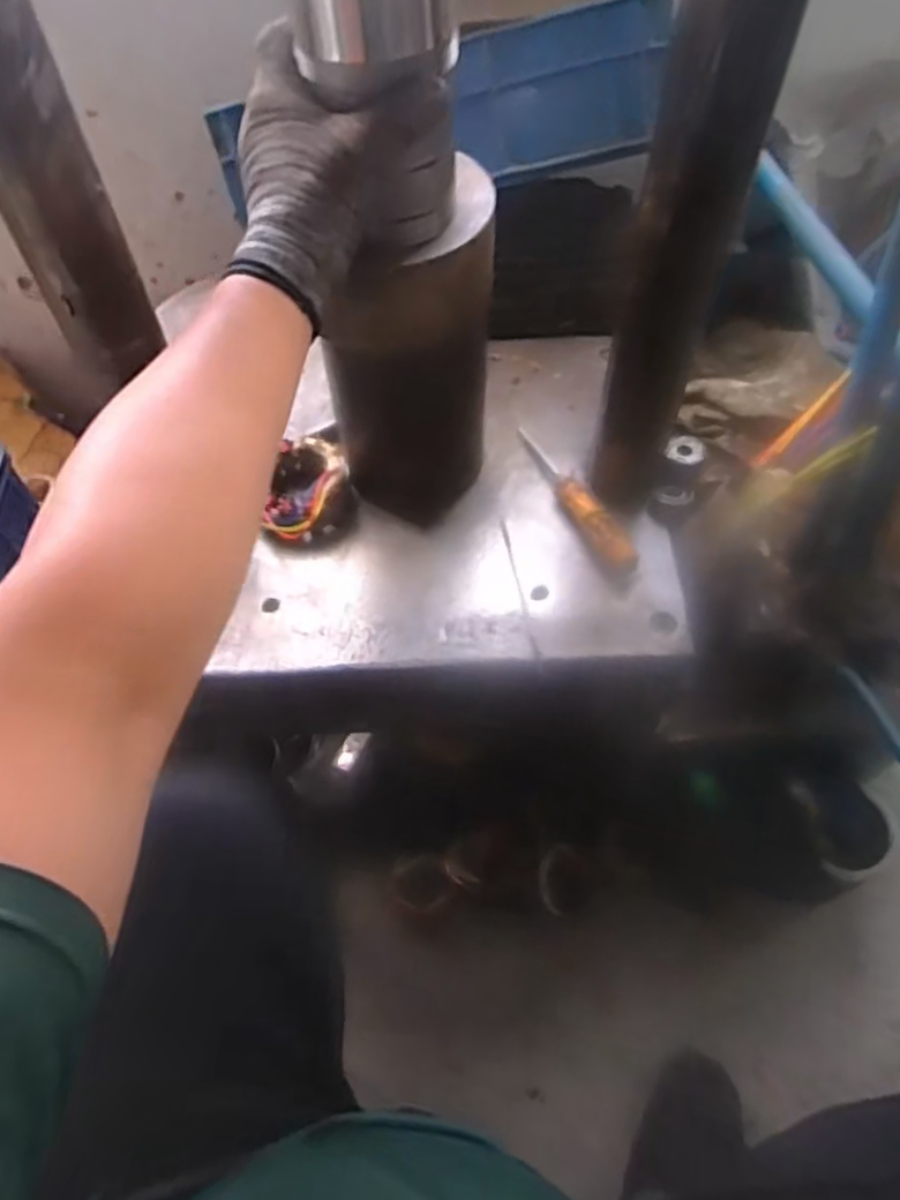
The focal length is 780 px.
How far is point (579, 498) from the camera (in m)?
0.68
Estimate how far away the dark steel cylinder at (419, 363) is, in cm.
62.1
